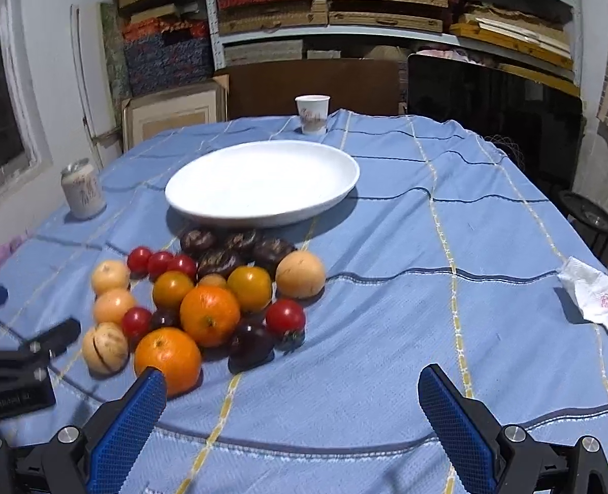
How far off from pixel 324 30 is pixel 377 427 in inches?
61.35

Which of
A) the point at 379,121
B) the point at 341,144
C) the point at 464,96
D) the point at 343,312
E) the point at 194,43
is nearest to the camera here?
the point at 343,312

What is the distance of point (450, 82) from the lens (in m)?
1.159

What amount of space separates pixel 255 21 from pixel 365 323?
154.4 cm

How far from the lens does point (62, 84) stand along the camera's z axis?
41.42 inches

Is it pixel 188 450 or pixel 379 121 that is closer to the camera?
pixel 188 450

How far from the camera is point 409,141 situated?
2.025 feet

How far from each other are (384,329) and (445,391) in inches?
5.64

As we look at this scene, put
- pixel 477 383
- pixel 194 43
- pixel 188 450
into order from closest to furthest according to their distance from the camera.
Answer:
pixel 188 450
pixel 477 383
pixel 194 43

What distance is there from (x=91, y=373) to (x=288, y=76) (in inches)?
58.73

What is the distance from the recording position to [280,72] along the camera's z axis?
1.354m

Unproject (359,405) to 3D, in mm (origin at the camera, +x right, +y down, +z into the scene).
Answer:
(35, 98, 175)

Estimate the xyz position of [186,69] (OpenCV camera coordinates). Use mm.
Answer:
(-631, -1000, 1451)

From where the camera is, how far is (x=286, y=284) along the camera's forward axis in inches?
9.77

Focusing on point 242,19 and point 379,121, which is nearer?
point 379,121

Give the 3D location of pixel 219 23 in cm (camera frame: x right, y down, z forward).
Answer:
(-40.6, -113.7, 123.8)

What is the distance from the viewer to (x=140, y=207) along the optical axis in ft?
1.396

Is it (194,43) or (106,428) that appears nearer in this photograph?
(106,428)

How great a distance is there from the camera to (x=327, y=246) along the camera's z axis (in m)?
0.324

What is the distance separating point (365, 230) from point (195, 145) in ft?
1.688

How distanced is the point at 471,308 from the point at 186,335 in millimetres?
227

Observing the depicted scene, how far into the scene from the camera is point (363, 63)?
127.5cm

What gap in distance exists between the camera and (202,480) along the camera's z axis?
13.4cm
